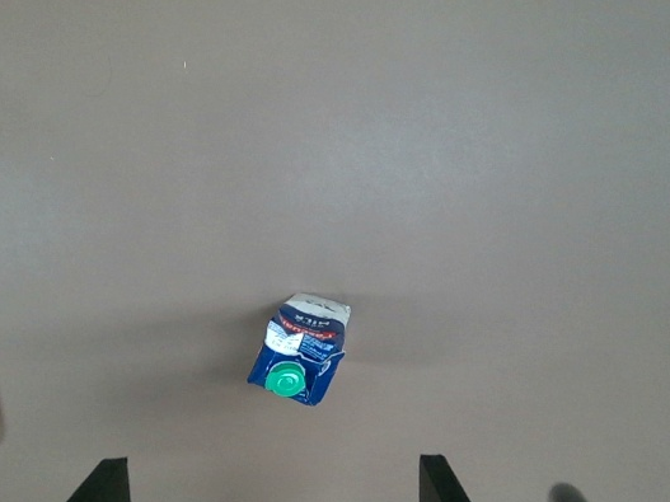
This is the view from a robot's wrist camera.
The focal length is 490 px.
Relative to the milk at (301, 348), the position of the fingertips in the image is lower.
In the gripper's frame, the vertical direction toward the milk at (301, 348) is down.
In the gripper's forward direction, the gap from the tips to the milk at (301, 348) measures 26.7 centimetres.
